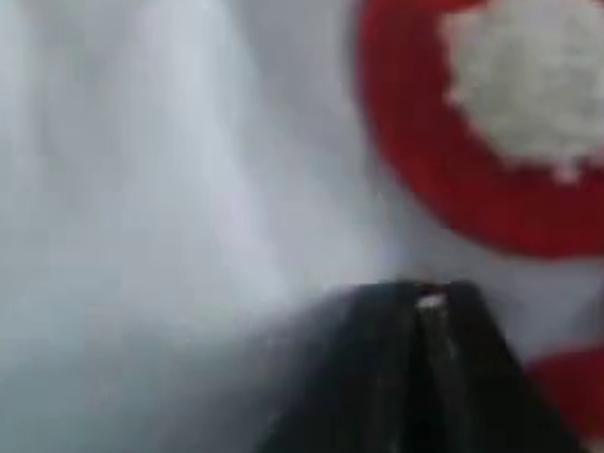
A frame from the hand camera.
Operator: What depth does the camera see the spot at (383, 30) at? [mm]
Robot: 125
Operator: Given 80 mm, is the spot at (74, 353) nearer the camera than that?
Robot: No
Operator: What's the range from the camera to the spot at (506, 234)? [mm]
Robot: 123
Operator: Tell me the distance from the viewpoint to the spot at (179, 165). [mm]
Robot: 125
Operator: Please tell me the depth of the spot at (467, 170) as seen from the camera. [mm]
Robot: 123
